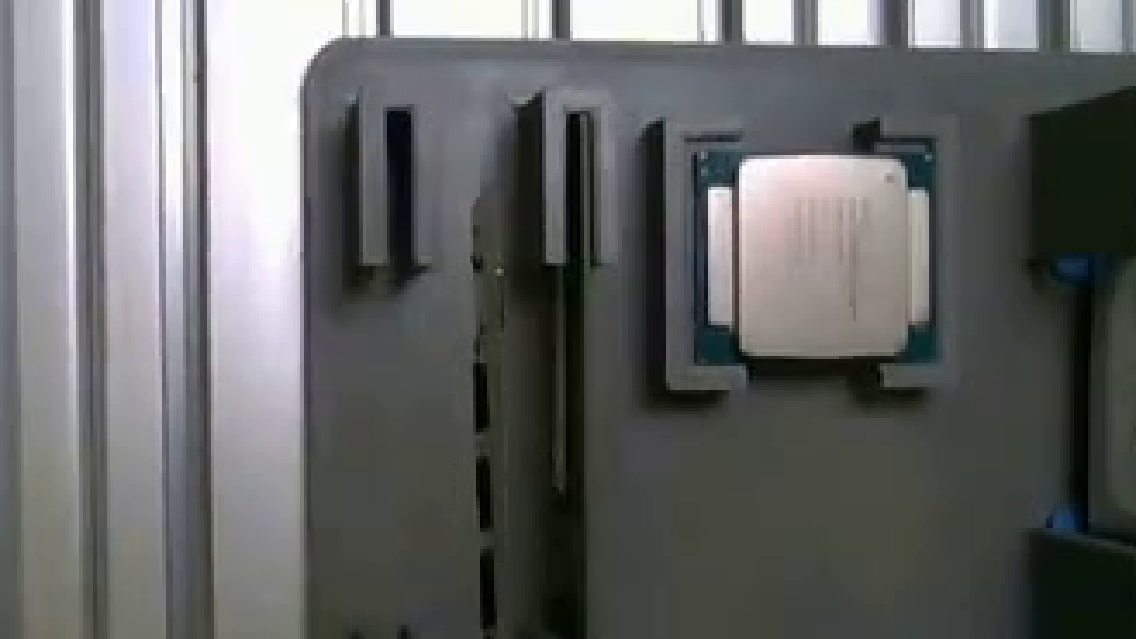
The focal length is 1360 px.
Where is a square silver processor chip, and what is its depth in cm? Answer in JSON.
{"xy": [823, 222], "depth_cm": 28.1}
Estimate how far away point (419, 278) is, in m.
0.287
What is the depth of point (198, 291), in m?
0.291
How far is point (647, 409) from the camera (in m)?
0.292
